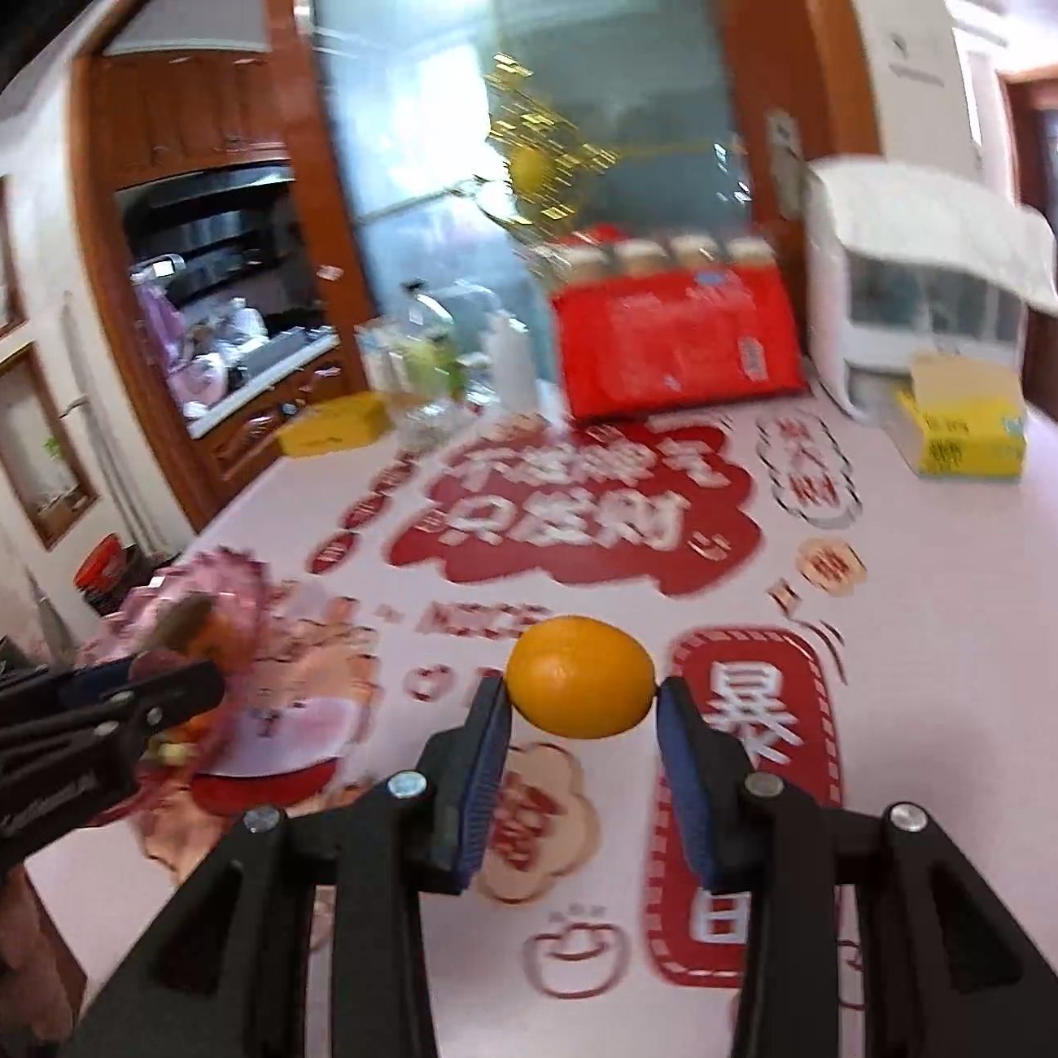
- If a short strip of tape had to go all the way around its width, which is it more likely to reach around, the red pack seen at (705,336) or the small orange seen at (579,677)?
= the small orange
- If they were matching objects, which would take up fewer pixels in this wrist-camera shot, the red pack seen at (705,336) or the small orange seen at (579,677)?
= the red pack
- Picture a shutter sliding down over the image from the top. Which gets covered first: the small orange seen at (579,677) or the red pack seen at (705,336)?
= the red pack
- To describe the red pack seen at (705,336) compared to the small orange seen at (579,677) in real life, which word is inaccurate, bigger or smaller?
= smaller
